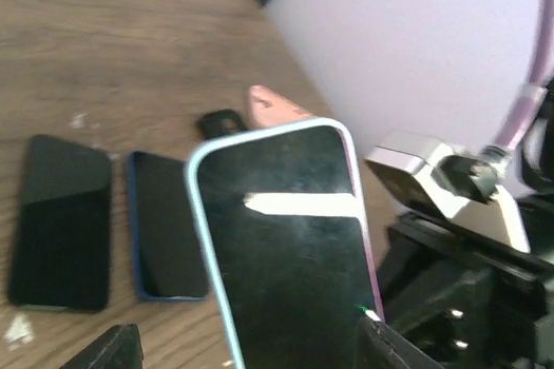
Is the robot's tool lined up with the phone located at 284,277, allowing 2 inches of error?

yep

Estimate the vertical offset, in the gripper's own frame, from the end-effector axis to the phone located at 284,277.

For the arm to point straight at the phone located at 284,277, its up/down shift in the gripper's frame is 3.7 centimetres down.

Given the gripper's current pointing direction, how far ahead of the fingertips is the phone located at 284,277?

Approximately 7.8 centimetres.

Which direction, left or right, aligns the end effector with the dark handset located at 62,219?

Looks like left.

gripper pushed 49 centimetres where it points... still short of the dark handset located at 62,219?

nope

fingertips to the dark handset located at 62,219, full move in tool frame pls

Shift 14.3 centimetres left, 7.9 centimetres down and 21.0 centimetres forward.

